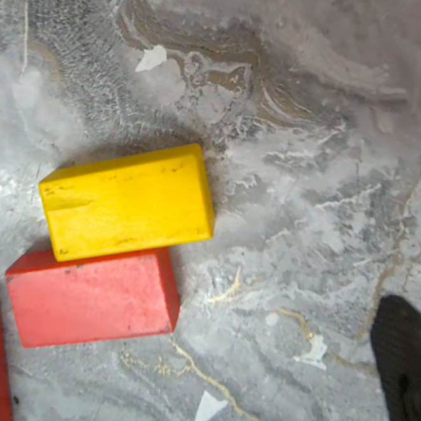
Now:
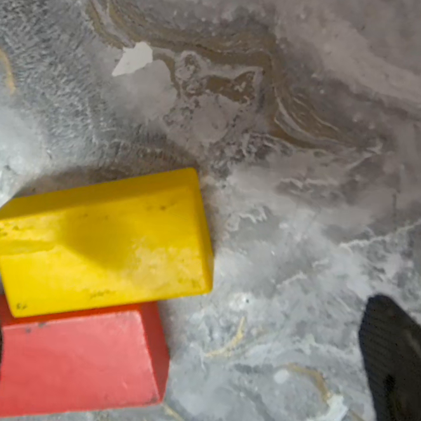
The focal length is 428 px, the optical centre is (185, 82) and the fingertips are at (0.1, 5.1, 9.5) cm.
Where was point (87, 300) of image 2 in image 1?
[115, 245]
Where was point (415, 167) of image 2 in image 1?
[372, 142]
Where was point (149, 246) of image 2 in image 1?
[164, 201]
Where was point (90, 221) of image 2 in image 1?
[118, 181]
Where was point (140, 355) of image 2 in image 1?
[155, 292]
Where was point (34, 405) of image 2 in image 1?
[69, 336]
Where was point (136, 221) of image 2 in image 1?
[154, 181]
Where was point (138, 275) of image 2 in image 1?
[155, 225]
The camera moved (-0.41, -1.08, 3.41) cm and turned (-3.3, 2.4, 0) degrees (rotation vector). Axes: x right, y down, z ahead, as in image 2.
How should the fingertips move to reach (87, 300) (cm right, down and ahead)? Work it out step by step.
Same point in image 1: (115, 245)
Lens distortion: small
Without the rotation = (115, 245) rotated by (3.3, -2.4, 0) degrees = (98, 218)
Parallax in y = 218 - 300 = -82 px
Pixels from centre = 218 - 82 = 136 px
Depth = (focal length * move down - pixels from centre * move ahead) / parallax = (428 * (-1.08) - 136 * 3.41) / (-82) = (-462.24 - 463.76) / (-82) = -926 / (-82) = 11.3 cm
Right of the camera ≈ -2.6 cm
Down from the camera ≈ 5.4 cm
From the fingertips = (right, down, depth) - fingertips = (-2.6, 5.4, 11.3) - (0.1, 5.1, 9.5) = (-2.7, 0.3, 1.8) cm
Is that point where the fingertips would close? maybe
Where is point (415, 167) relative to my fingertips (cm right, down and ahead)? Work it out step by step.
Same point in image 1: (372, 142)
Lens distortion: small
Without the rotation = (372, 142) rotated by (3.3, -2.4, 0) degrees = (350, 116)
Parallax in x = 350 - 415 = -65 px
Pixels from centre = 350 - 185 = 165 px
Depth = (focal length * move right - pixels from centre * move ahead) / parallax = (428 * (-0.41) - 165 * 3.41) / (-65) = (-175.48 - 562.65) / (-65) = -738.13 / (-65) = 11.4 cm
Right of the camera ≈ 6.2 cm
Down from the camera ≈ 2.1 cm
From the fingertips = (right, down, depth) - fingertips = (6.2, 2.1, 11.4) - (0.1, 5.1, 9.5) = (6.1, -3.0, 1.9) cm
Is that point where the fingertips would close? no
